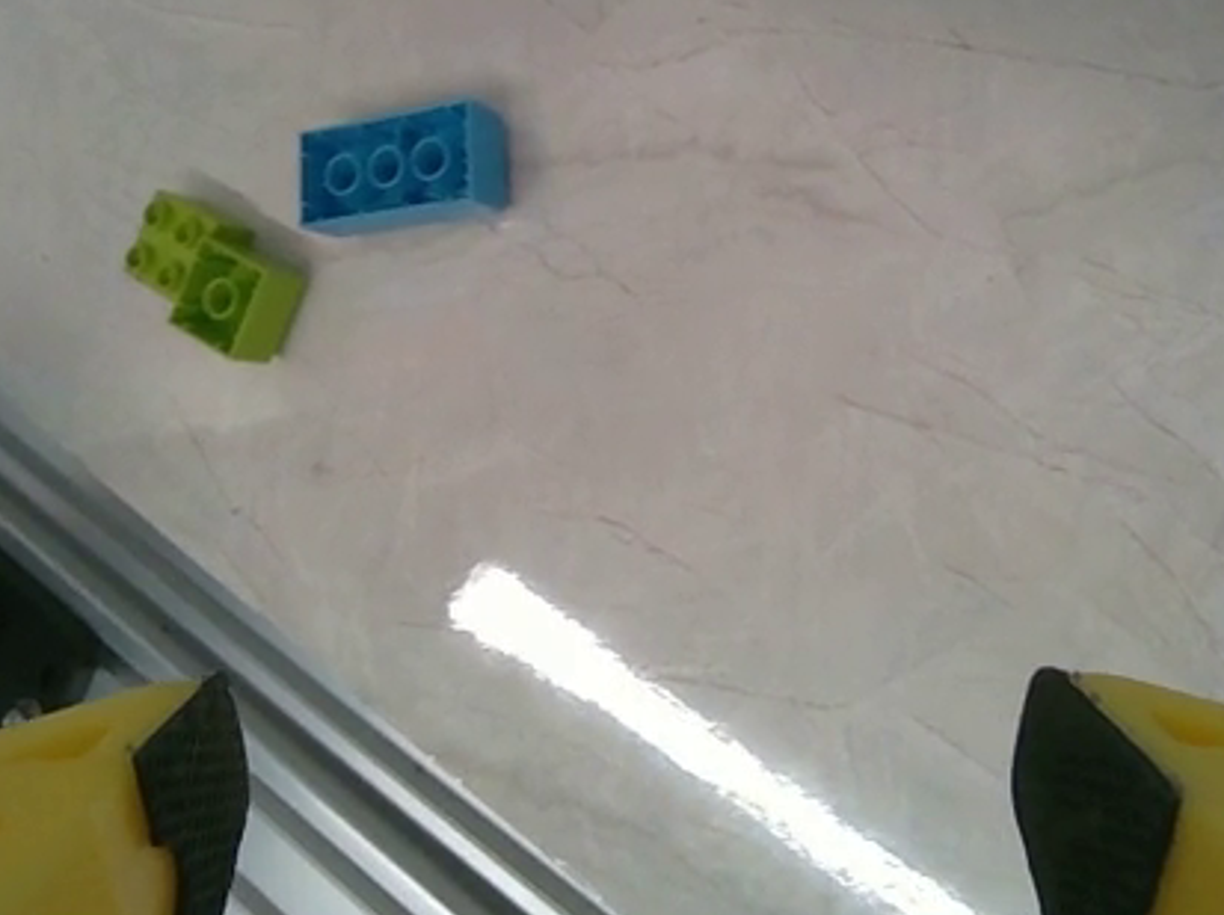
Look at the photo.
Operator: how long the blue lego at pixel x=401, y=167 is? Measure in mm. Reply in plain English.
Robot: 69mm end to end.
Operator: How wide is the blue lego at pixel x=401, y=167 where the fingers would close on it? Measure in mm. Reply in plain English.
Robot: Close to 35mm.
Operator: How far does the camera sit from the lime green lego at pixel x=217, y=273? Measure in mm. Reply in plain English.
Robot: About 386mm.
